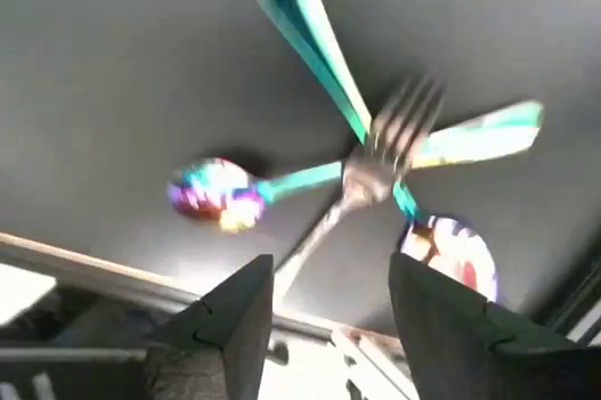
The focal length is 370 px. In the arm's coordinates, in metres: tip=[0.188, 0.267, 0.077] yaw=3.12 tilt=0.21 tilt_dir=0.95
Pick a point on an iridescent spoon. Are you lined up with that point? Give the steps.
Iridescent spoon: pixel (441, 241)
Spot straight below the gripper: (336, 160)
Gap right in the picture ≈ 0.055 m
Gap up in the picture ≈ -0.037 m
Picture right, in the arm's axes = (cos(yaw), sin(yaw)) = (cos(3.12), sin(3.12)) = (-1.000, 0.022)
Picture up, in the arm's axes = (-sin(yaw), cos(yaw)) = (-0.022, -1.000)
Move = gap right × picture right + gap up × picture up = 0.055 × (-1.000, 0.022) + (-0.037) × (-0.022, -1.000) = (-0.054, 0.038) m
Target = tip + move = (0.188, 0.267) + (-0.054, 0.038) = (0.134, 0.305) m
Distance to move = √((-0.054)² + 0.038²) = 0.066 m
Lined up (within 0.02 m)? 0.066 ≥ 0.02, so no
